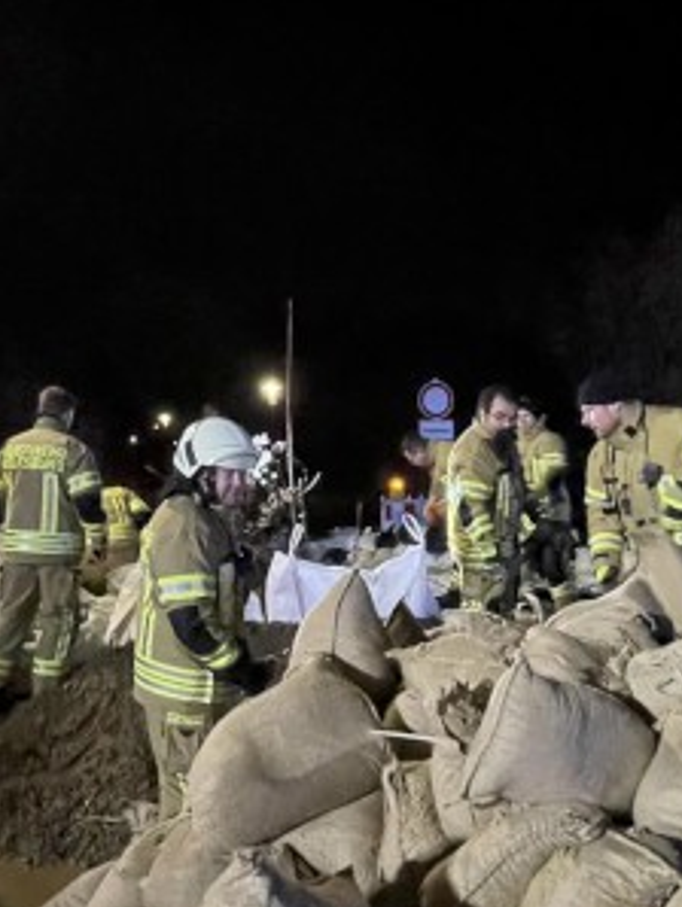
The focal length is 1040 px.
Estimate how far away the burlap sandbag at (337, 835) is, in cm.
252.0
